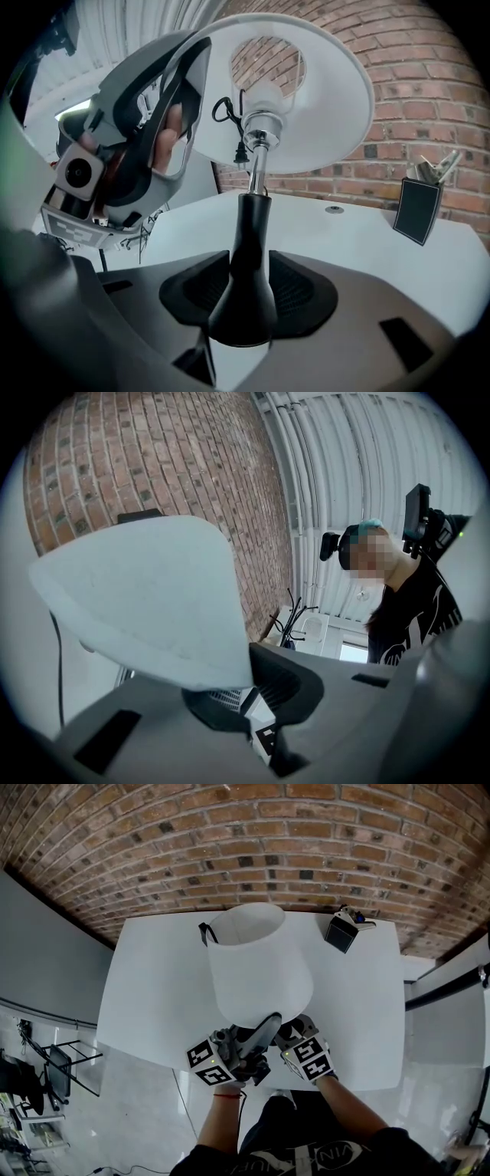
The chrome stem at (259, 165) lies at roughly 11.7 centimetres from the camera.
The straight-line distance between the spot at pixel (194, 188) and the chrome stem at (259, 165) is 103.6 centimetres.
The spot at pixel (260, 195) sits 10.0 centimetres from the camera.
